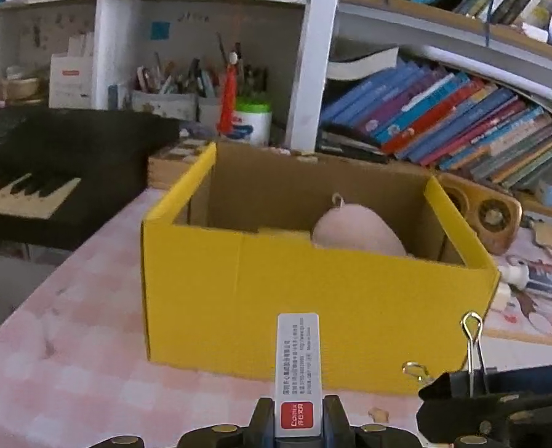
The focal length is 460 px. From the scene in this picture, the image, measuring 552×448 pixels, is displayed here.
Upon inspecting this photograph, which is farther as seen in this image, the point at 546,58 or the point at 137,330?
the point at 546,58

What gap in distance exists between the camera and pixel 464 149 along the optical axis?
0.80 meters

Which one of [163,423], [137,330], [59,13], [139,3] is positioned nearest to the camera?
[163,423]

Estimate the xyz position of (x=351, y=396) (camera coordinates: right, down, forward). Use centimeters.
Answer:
(5.6, 12.7, 32.1)

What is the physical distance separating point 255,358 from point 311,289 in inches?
2.83

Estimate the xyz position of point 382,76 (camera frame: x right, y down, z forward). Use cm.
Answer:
(18.4, -26.9, 78.0)

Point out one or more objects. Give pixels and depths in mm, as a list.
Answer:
- yellow cardboard box (300,297): 296 mm
- red label (295,416): 117 mm

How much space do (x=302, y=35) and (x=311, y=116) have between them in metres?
0.14

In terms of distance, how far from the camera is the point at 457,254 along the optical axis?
35.6 cm

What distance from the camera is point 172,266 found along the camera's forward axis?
0.968 feet

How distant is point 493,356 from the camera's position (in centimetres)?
38.5

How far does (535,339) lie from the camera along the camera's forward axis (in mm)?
420

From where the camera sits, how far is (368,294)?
0.951ft

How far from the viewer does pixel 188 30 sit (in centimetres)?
98.2

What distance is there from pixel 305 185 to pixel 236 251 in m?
0.21

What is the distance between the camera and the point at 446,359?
0.31 m

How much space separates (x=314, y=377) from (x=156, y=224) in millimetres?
183

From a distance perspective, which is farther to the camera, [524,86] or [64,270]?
[524,86]
